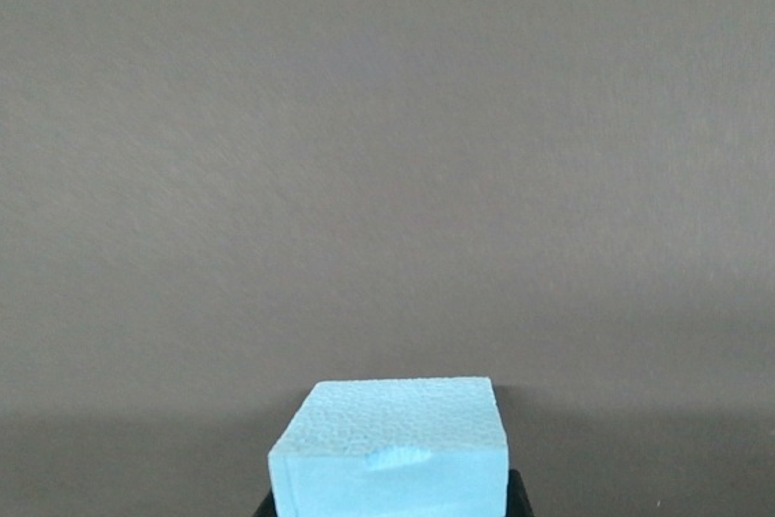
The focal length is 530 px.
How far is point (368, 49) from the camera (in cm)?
19.8
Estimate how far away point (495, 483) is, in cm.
12.9
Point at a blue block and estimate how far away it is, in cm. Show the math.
Location: (390, 467)
Edge pixels: (278, 509), (505, 509)
Span in pixels = 505 − 278 = 227 px
True span ≈ 5.6 cm
Depth = focal length × true span / span in pixels = 530 × 5.6 / 227 = 13.1 cm
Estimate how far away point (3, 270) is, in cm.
19.9
